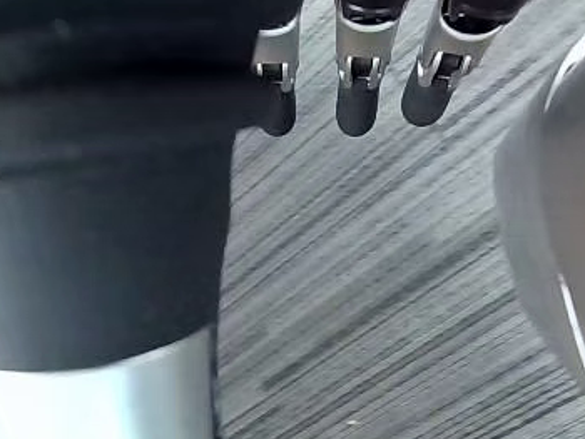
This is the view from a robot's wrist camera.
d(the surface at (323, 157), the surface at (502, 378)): 36 centimeters
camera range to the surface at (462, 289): 62 centimeters
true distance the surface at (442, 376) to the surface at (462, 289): 11 centimeters
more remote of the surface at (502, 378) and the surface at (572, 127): the surface at (502, 378)
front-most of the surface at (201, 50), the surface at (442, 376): the surface at (201, 50)
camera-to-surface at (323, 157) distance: 71 centimeters
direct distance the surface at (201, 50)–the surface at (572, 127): 14 centimeters
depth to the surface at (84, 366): 5 centimeters
